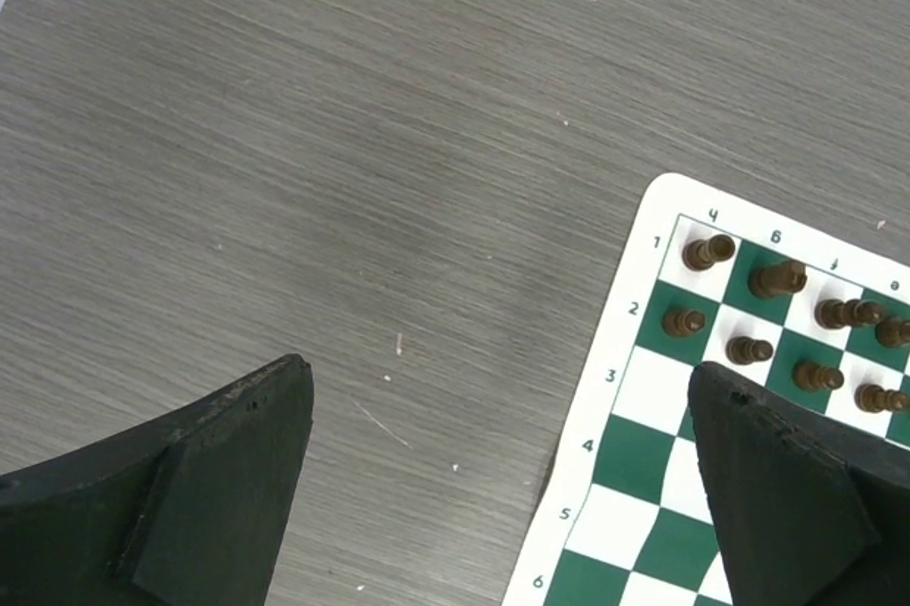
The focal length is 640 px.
From the camera, how far is the board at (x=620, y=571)?
1: 319 mm
2: 467 mm
3: 218 mm
-> 1
Is the target, the board, left or right of where the fingers are?
1: left
2: right
-> 2
